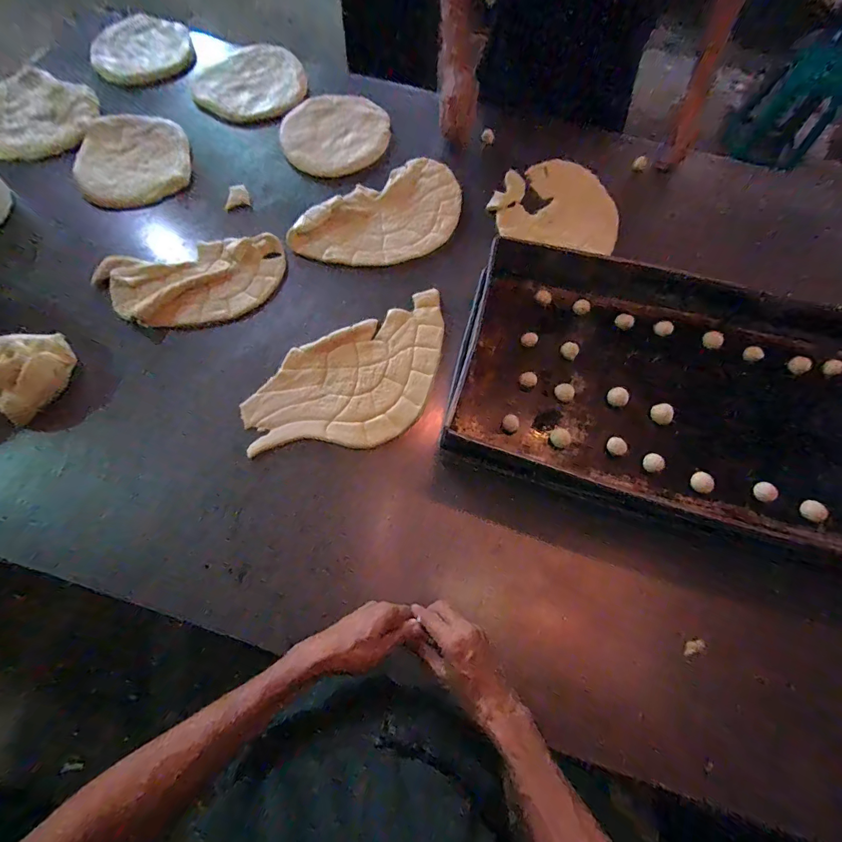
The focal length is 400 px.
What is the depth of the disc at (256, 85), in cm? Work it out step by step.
Opposite edges: (190, 85), (307, 85)
True span ≈ 28.5 cm
Span in pixels = 307 − 190 = 117 px
Depth = focal length × true span / span in pixels = 400 × 28.5 / 117 = 97.4 cm
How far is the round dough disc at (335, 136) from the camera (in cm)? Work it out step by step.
Opposite edges: (278, 134), (391, 134)
True span ≈ 25.2 cm
Span in pixels = 391 − 278 = 113 px
Depth = focal length × true span / span in pixels = 400 × 25.2 / 113 = 89.2 cm
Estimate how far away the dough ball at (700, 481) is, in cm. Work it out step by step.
Opposite edges: (689, 482), (714, 482)
True span ≈ 3.6 cm
Span in pixels = 714 − 689 = 25 px
Depth = focal length × true span / span in pixels = 400 × 3.6 / 25 = 57.6 cm
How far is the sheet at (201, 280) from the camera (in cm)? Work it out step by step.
Opposite edges: (92, 283), (284, 255)
True span ≈ 36.2 cm
Span in pixels = √((284 − 92)² + (283 − 255)²) = 194 px
Depth = focal length × true span / span in pixels = 400 × 36.2 / 194 = 74.6 cm
